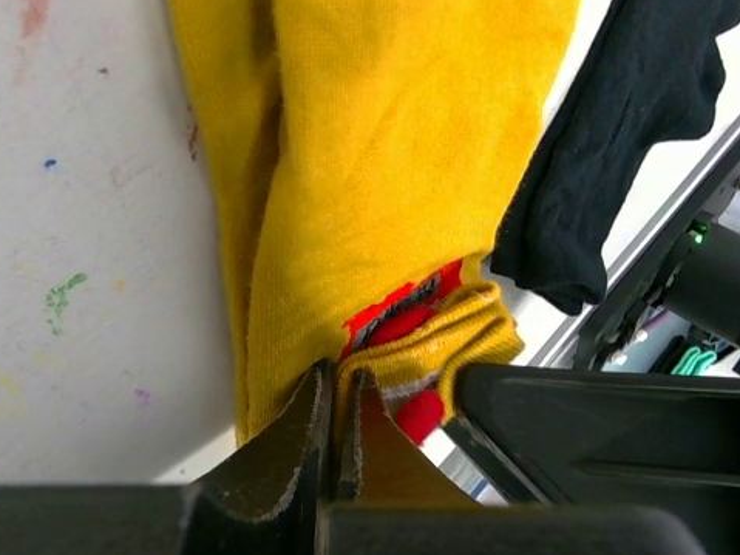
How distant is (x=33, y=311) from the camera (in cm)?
8.7

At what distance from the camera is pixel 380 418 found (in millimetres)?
106

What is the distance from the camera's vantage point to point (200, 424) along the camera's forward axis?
12.9 cm

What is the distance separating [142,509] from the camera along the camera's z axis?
0.107 ft

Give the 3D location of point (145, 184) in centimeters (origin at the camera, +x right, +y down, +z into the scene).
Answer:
(-3.3, -1.4, 9.1)

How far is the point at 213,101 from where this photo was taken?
90 millimetres

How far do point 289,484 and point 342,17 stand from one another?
2.61 inches

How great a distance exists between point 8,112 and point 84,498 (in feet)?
0.186

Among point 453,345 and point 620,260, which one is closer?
point 453,345

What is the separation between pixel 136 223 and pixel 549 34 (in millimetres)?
90

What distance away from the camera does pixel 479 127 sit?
13.1 centimetres

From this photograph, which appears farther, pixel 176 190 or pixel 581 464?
pixel 581 464

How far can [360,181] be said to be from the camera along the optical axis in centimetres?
11.3

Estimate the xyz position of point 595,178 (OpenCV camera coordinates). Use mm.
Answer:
(77, -34, 209)

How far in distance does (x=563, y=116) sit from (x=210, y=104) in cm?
12.5

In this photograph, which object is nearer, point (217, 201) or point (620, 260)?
point (217, 201)

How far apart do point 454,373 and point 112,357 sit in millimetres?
85

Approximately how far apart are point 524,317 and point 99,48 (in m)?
0.216

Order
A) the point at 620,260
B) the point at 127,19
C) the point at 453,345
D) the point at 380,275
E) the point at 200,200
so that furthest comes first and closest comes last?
the point at 620,260 → the point at 453,345 → the point at 380,275 → the point at 200,200 → the point at 127,19

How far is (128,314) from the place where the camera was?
0.100m

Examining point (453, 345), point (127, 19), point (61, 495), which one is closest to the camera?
point (61, 495)

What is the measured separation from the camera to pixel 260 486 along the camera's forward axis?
0.249 feet

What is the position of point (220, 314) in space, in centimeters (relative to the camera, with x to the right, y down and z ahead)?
(-2.9, 0.7, 11.7)
